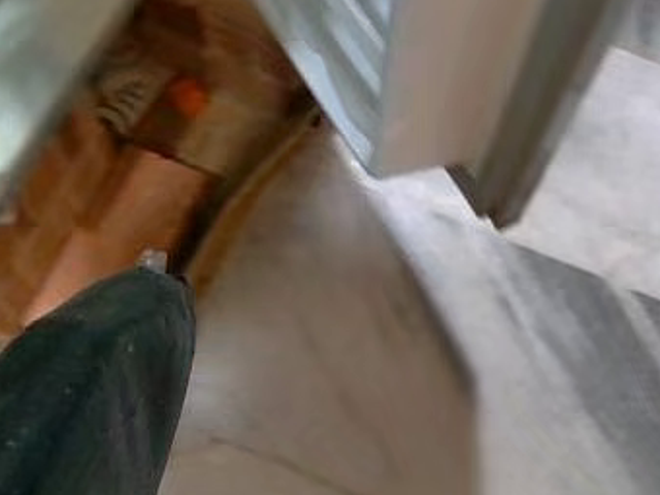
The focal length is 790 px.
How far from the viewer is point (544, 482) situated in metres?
0.760

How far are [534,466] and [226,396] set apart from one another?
313 millimetres

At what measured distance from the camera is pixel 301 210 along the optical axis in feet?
2.863

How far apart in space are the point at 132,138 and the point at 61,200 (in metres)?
0.167

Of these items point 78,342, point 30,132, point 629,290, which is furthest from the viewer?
point 629,290

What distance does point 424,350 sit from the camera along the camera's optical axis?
81.1cm

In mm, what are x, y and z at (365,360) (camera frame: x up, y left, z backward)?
(-115, -38, -803)

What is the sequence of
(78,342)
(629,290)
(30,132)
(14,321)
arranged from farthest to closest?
(629,290)
(14,321)
(30,132)
(78,342)

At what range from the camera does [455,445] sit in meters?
0.771

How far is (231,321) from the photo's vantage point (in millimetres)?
816

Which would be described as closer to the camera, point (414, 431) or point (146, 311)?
point (146, 311)

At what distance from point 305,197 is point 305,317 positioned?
14.1cm

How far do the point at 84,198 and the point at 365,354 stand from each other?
317 millimetres

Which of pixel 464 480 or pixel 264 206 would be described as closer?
pixel 464 480

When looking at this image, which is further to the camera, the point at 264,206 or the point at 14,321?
the point at 264,206

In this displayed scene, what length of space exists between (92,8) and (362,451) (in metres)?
0.468

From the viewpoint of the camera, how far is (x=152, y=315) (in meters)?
0.084

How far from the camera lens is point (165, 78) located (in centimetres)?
90.7

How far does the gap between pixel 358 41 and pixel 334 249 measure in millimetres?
404

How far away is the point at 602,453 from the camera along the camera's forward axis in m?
0.774

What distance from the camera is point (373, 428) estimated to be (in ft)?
2.542

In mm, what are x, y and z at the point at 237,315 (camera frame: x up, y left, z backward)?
(-70, 93, -819)

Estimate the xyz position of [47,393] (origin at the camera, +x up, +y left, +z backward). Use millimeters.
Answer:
(-12, 23, -67)
